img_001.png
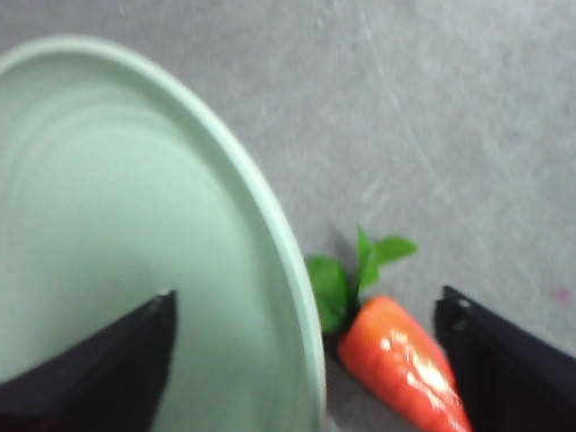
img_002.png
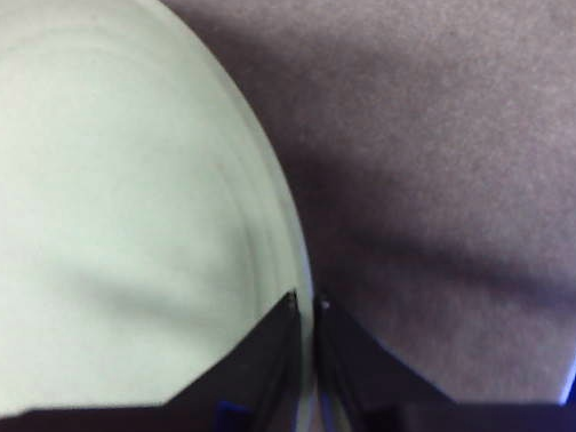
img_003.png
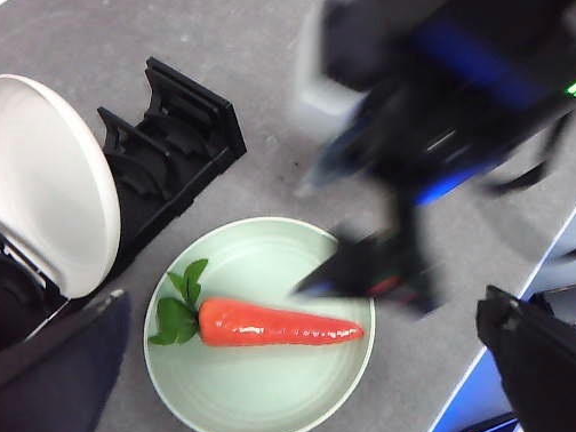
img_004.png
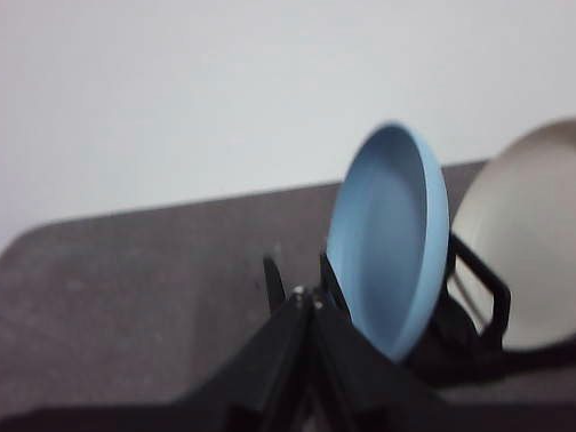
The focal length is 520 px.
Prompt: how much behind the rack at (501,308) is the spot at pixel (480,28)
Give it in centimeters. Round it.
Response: 36 centimetres

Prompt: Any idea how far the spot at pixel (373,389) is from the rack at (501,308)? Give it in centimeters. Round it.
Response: 33 centimetres

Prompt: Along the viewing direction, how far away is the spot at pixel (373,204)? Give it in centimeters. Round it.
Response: 46 centimetres

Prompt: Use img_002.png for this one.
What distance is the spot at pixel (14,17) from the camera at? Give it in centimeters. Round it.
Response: 16 centimetres

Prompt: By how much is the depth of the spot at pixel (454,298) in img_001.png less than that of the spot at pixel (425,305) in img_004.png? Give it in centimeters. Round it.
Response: 20 centimetres

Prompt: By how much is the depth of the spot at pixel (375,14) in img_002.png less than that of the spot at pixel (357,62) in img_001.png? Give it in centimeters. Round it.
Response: 23 centimetres

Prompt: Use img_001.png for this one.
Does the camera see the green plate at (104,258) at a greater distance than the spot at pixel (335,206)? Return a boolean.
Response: False

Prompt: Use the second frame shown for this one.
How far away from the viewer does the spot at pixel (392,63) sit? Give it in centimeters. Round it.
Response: 20 centimetres

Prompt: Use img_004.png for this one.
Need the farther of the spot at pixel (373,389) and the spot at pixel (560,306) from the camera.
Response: The spot at pixel (560,306)

